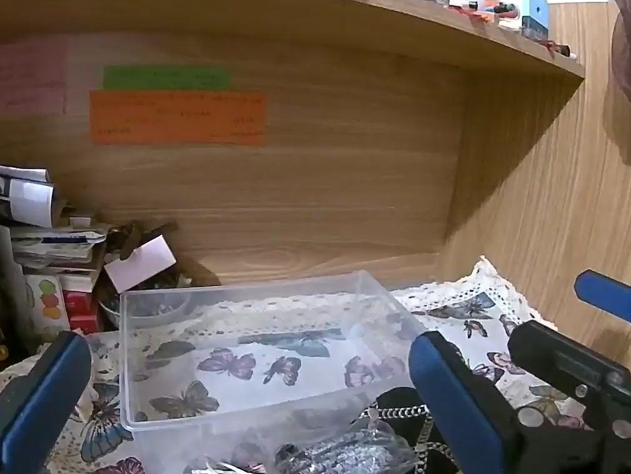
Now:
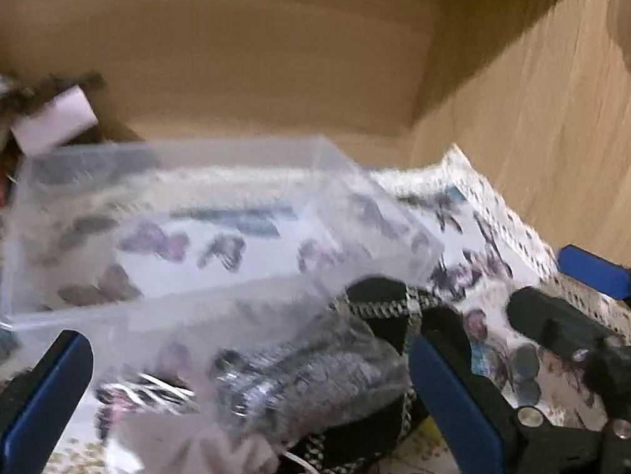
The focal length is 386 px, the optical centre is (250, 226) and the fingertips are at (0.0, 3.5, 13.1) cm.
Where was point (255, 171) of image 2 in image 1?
[308, 299]
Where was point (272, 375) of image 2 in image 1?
[318, 460]
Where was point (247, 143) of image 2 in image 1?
[299, 280]
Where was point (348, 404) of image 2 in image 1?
out of view
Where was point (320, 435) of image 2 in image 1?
out of view
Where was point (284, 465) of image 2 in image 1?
out of view
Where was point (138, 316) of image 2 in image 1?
[217, 422]
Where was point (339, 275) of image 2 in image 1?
[378, 386]
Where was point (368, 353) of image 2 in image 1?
[388, 445]
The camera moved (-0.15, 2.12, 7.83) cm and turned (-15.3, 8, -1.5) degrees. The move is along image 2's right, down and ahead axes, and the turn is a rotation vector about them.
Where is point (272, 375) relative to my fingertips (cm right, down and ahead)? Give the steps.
In image 1: (318, 460)
Lens distortion: too large to triangulate
Depth by eye ≈ 14.3 cm
Right of the camera ≈ 0.9 cm
Down from the camera ≈ 5.8 cm
Offset = (right, down, depth) − fingertips = (0.9, 5.8, 14.3) − (0.0, 3.5, 13.1) = (0.9, 2.3, 1.2) cm
Between the fingers? no
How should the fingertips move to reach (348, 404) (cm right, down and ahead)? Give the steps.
In image 1: out of view, so can't triangulate
Depth by eye ≈ 14.4 cm
Right of the camera ≈ 4.1 cm
Down from the camera ≈ 7.4 cm
Offset = (right, down, depth) − fingertips = (4.1, 7.4, 14.4) − (0.0, 3.5, 13.1) = (4.1, 3.9, 1.3) cm
Between the fingers? no
